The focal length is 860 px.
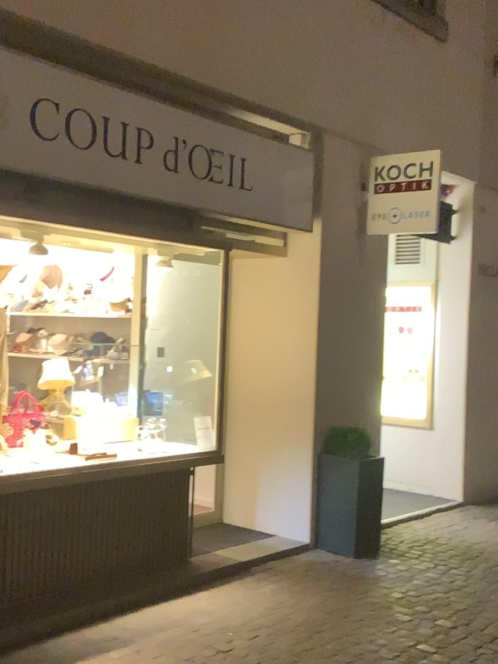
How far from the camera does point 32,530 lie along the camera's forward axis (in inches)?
187

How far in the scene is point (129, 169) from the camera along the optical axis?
4907 mm

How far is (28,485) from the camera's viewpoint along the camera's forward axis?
4624 mm

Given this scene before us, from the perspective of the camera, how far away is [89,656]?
4142 mm

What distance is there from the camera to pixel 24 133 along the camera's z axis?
4344 millimetres

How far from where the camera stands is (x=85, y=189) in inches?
186

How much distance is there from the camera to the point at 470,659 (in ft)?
14.1

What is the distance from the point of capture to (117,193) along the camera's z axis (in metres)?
4.88

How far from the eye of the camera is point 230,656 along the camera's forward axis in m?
4.24
